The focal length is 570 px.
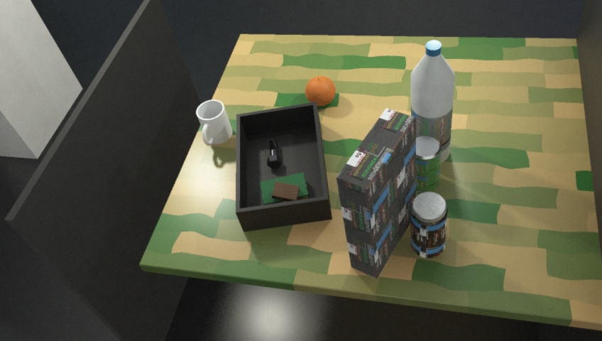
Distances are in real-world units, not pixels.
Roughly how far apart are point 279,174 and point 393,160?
432 mm

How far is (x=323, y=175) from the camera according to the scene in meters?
1.253

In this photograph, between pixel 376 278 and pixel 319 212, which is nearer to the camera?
pixel 376 278

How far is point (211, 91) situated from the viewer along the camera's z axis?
8.855ft

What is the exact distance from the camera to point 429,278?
44.99 inches

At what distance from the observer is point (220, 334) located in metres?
1.906

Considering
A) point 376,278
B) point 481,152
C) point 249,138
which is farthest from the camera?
point 249,138

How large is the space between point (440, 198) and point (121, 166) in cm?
91.8

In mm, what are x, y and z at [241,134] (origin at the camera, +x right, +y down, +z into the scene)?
(-144, -87, 1398)

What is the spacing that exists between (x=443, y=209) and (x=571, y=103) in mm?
543

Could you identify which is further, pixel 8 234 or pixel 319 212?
pixel 8 234

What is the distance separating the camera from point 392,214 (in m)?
1.100

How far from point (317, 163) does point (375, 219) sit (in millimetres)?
378

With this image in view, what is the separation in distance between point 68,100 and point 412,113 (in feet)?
6.714

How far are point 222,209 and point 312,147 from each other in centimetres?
26.7

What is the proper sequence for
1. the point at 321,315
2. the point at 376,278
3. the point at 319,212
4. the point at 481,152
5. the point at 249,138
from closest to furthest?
the point at 376,278 < the point at 319,212 < the point at 481,152 < the point at 249,138 < the point at 321,315

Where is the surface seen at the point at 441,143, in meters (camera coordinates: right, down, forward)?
(0.311, -0.059, 1.271)

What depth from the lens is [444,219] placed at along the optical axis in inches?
42.56

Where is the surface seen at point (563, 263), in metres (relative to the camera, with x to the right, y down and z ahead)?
(0.511, 0.180, 1.120)

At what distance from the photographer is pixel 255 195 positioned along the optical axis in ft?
4.400

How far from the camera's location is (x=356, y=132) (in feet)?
4.666

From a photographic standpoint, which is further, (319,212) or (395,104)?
(395,104)

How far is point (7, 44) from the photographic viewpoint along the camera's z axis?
2358 millimetres
